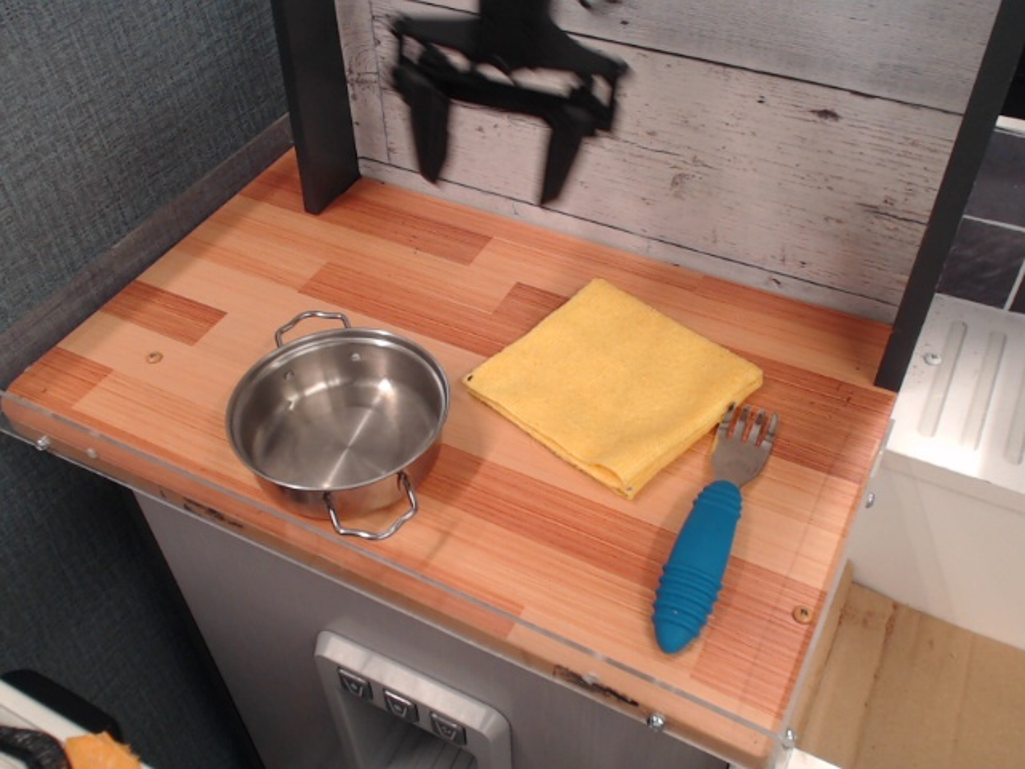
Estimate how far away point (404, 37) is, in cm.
41.0
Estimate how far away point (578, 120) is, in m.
0.41
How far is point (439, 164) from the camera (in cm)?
45.3
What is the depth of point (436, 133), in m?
0.43
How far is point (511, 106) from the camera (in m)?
0.42
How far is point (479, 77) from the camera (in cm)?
42.5
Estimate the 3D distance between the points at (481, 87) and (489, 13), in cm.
3.6
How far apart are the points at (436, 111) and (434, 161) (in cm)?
2.5
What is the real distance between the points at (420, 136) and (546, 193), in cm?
6.2
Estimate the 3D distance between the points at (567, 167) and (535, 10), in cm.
6.9
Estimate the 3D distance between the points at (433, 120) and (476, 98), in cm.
2.1
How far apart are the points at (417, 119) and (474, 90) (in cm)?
2.8
